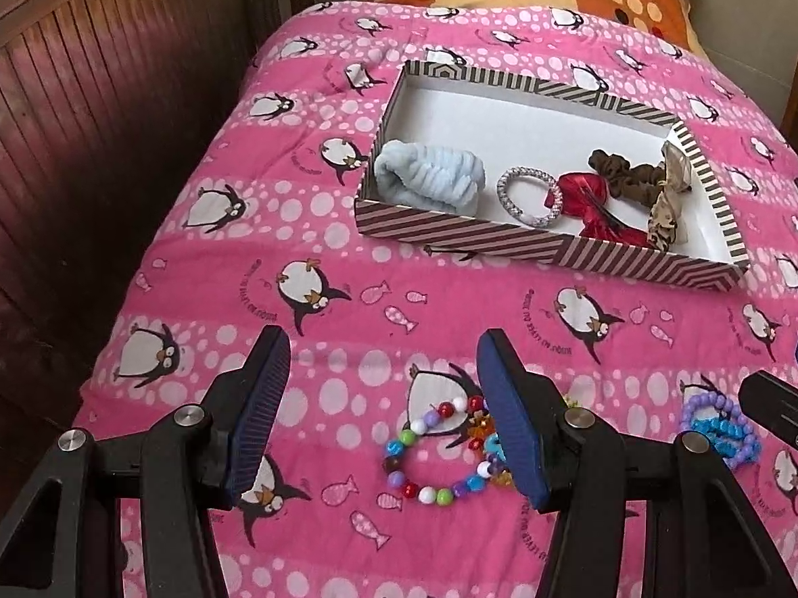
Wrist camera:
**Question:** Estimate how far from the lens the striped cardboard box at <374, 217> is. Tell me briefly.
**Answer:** Looks like 28.8cm.

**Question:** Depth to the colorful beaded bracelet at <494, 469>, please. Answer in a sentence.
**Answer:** I'd say 19.2cm.

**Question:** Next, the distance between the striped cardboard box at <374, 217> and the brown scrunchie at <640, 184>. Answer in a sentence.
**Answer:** I'd say 25.1cm.

